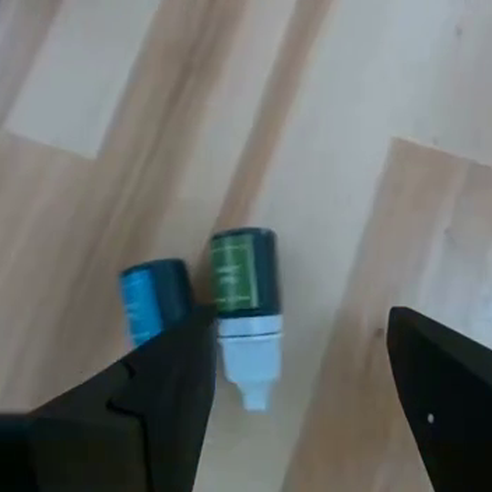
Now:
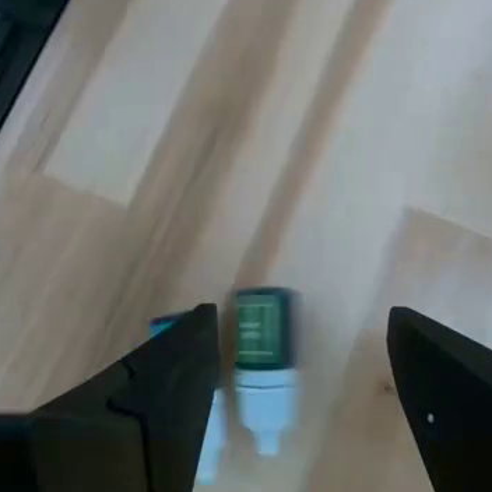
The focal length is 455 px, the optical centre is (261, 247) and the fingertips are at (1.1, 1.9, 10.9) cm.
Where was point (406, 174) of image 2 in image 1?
[392, 102]
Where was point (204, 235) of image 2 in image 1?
[180, 179]
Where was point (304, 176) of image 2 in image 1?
[284, 109]
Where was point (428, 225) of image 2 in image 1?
[420, 157]
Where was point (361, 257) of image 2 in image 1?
[349, 192]
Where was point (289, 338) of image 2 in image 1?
[274, 278]
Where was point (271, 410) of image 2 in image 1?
[257, 361]
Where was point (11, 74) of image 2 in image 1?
out of view
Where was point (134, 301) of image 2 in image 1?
[108, 253]
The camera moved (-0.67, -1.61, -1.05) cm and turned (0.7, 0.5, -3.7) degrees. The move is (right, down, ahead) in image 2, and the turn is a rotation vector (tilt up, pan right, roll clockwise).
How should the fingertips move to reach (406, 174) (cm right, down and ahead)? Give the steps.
Same point in image 1: (392, 102)
Lens distortion: small
Without the rotation = (392, 102) rotated by (-0.7, -0.5, 3.7) degrees = (396, 117)
Disparity in y = 117 - 174 = -57 px
Pixels from centre = 117 - 247 = -130 px
Depth = (focal length × move down - pixels from centre × move ahead) / disparity = (455 × (-1.61) - (-130) × (-1.05)) / (-57) = (-732.55 - 136.5) / (-57) = -869.05 / (-57) = 15.2 cm
Right of the camera = (x - centre x) × depth / focal length = (406 - 261) × 15.2 / 455 = 4.8 cm
Down from the camera = (y - centre y) × depth / focal length = (174 - 247) × 15.2 / 455 = -2.4 cm
From the fingertips = (right, down, depth) - fingertips = (4.8, -2.4, 15.2) - (1.1, 1.9, 10.9) = (3.7, -4.3, 4.3) cm
If I closed now, would that point be between the fingertips? no
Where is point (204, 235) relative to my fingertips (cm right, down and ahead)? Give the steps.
Same point in image 1: (180, 179)
Lens distortion: small
Without the rotation = (180, 179) rotated by (-0.7, -0.5, 3.7) degrees = (180, 179)
Disparity in y = 179 - 235 = -56 px
Pixels from centre = 179 - 247 = -68 px
Depth = (focal length × move down - pixels from centre × move ahead) / disparity = (455 × (-1.61) - (-68) × (-1.05)) / (-56) = (-732.55 - 71.4) / (-56) = -803.95 / (-56) = 14.4 cm
Right of the camera = (x - centre x) × depth / focal length = (204 - 261) × 14.4 / 455 = -1.8 cm
Down from the camera = (y - centre y) × depth / focal length = (235 - 247) × 14.4 / 455 = -0.4 cm
From the fingertips = (right, down, depth) - fingertips = (-1.8, -0.4, 14.4) - (1.1, 1.9, 10.9) = (-2.9, -2.3, 3.5) cm
If I closed now, would that point be between the fingertips? no
